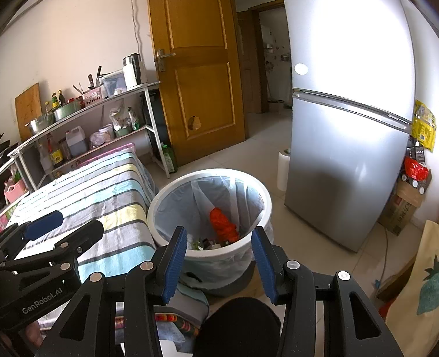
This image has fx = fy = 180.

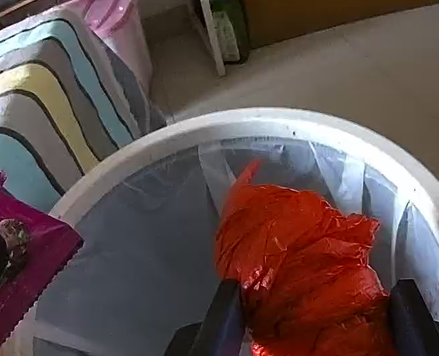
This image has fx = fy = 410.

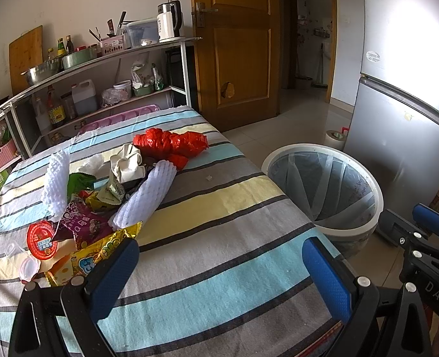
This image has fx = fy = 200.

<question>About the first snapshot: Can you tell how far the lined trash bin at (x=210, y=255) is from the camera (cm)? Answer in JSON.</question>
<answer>{"answer_cm": 23.8}</answer>
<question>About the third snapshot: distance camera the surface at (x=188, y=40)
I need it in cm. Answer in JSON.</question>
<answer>{"answer_cm": 86.3}</answer>
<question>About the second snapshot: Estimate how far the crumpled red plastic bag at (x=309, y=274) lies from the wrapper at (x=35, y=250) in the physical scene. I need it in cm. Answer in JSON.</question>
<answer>{"answer_cm": 9.1}</answer>
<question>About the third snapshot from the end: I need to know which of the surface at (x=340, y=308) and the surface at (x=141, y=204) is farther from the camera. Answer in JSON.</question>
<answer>{"answer": "surface at (x=141, y=204)"}</answer>
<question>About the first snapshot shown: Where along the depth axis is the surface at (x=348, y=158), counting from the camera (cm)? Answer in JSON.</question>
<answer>{"answer_cm": 50.5}</answer>
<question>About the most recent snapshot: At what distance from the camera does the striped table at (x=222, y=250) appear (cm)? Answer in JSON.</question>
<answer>{"answer_cm": 17.9}</answer>
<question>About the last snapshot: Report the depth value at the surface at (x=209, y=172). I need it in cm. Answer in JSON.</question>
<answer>{"answer_cm": 27.6}</answer>
